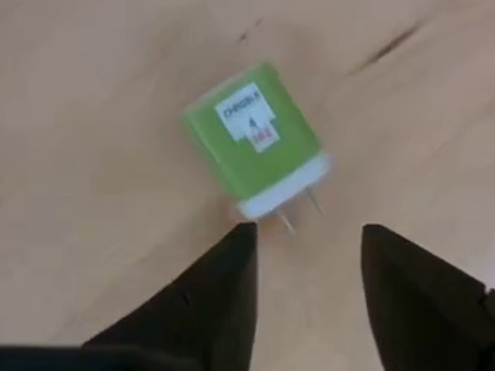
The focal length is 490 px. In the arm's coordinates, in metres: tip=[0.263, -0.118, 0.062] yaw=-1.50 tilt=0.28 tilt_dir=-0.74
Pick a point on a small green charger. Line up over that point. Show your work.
Small green charger: at (254, 141)
Going straight down, the gripper lands at: (268, 214)
Offset right in the image ~ -0.004 m
Offset up in the image ~ 0.020 m
Image right, in the arm's axes = (cos(yaw), sin(yaw)) = (cos(-1.50), sin(-1.50)) = (0.071, -0.997)
Image up, in the arm's axes = (-sin(yaw), cos(yaw)) = (0.997, 0.071)
Move = offset right * image right + offset up * image up = -0.004 * (0.071, -0.997) + 0.020 * (0.997, 0.071) = (0.020, 0.005) m
New position = tip + move = (0.263, -0.118) + (0.020, 0.005) = (0.283, -0.113) m
Length of the move = sqrt(0.020**2 + 0.005**2) = 0.021 m
Lined up to begin with (within 0.02 m)? 0.021 >= 0.02, so no
